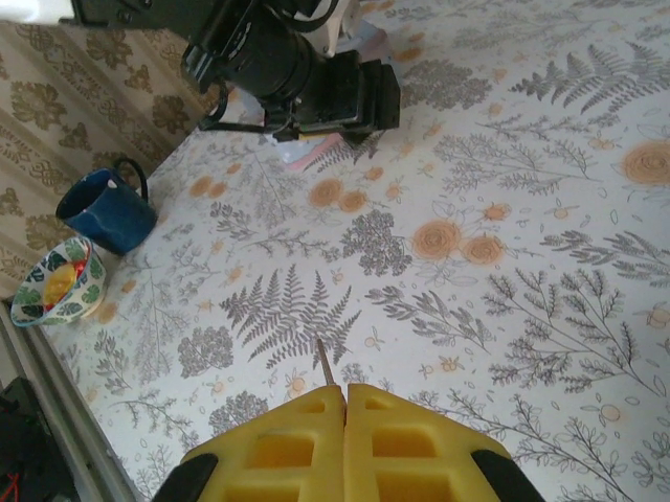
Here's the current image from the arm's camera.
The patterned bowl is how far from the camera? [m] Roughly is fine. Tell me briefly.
Roughly 0.49 m.
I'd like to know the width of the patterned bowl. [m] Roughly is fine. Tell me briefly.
0.12 m or so.
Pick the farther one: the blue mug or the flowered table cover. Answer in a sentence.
The blue mug, it's more distant.
